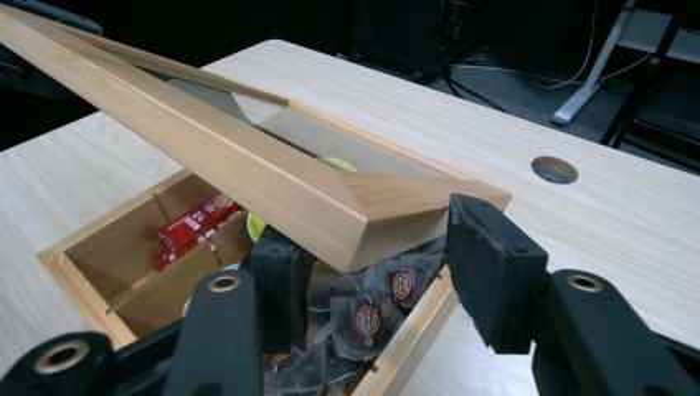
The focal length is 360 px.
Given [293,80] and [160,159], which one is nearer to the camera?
[160,159]

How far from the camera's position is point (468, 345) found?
26.5cm

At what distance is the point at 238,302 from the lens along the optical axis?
6.2 centimetres

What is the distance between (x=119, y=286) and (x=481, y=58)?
84.99 inches

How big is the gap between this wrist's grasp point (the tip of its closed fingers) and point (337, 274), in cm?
13.9

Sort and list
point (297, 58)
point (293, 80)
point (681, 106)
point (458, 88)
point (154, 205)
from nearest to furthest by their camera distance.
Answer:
point (154, 205)
point (293, 80)
point (297, 58)
point (681, 106)
point (458, 88)

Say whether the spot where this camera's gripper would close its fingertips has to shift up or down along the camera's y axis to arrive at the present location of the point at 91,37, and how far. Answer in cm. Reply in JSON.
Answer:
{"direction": "up", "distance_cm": 9.4}

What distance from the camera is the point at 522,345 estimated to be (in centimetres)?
7.5

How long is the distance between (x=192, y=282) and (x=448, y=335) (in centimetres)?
19.0

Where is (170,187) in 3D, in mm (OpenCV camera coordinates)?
(-141, -8, 283)

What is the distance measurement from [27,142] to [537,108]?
1801mm

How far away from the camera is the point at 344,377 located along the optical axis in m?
0.220

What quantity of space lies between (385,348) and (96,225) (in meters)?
0.218

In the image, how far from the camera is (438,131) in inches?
18.22

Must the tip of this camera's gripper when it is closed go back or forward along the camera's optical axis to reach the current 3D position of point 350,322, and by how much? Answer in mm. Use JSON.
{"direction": "forward", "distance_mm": 94}

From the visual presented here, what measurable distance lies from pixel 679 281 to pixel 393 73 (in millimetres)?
1703

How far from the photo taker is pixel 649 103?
36.02 inches

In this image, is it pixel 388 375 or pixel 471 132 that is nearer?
pixel 388 375

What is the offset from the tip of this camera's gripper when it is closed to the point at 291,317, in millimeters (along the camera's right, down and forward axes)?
(-21, 18, -39)

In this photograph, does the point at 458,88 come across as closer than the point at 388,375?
No

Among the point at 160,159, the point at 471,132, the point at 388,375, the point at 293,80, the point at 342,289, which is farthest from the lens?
the point at 293,80

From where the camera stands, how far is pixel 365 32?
5.890 ft

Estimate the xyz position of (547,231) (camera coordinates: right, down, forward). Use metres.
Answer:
(0.190, 0.033, 0.342)

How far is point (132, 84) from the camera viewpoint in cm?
11.3

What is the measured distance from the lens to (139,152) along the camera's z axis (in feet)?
1.429

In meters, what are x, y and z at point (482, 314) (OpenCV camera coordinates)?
(0.029, 0.026, 0.079)

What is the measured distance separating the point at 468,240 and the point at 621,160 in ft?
1.468
